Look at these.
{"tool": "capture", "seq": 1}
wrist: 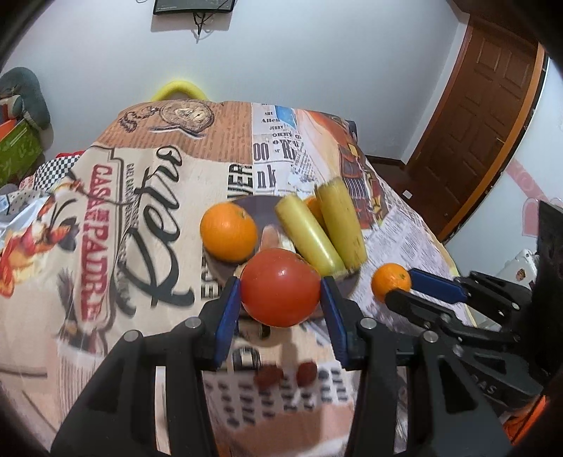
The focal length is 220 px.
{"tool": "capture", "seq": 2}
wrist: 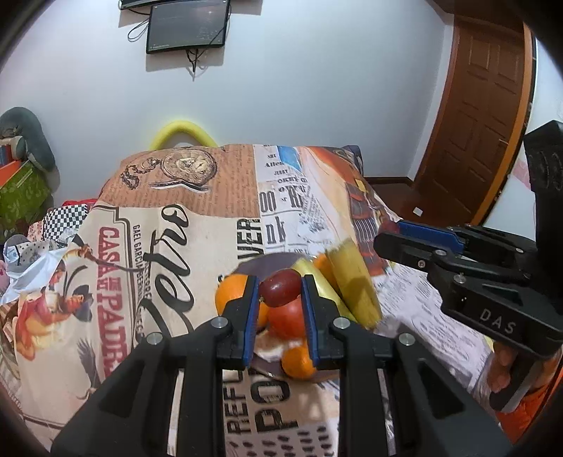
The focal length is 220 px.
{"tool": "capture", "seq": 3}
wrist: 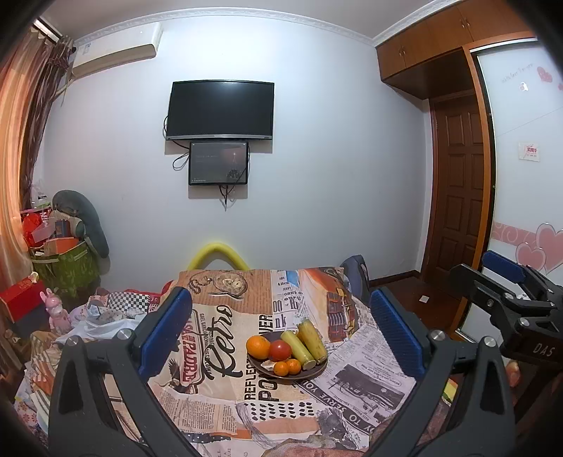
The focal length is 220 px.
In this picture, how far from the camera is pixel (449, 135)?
1.543 m
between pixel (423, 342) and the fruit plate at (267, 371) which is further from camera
the fruit plate at (267, 371)
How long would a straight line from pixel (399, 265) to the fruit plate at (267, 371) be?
2.116 m
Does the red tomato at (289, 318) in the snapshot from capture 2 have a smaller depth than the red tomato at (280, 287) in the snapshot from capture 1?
no
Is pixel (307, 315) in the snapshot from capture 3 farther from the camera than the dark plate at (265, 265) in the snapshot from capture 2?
yes
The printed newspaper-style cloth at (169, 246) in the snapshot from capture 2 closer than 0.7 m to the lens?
yes
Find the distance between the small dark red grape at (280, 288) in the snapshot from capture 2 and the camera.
0.111 m
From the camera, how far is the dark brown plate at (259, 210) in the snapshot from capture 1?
0.298 m
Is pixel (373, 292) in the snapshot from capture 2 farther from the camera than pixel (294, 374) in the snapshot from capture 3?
no
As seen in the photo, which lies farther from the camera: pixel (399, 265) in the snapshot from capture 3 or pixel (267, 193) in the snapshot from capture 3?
pixel (399, 265) in the snapshot from capture 3
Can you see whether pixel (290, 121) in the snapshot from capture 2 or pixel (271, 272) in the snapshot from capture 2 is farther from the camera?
pixel (290, 121) in the snapshot from capture 2
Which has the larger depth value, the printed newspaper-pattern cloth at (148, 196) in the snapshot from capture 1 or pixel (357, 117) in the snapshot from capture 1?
pixel (357, 117) in the snapshot from capture 1
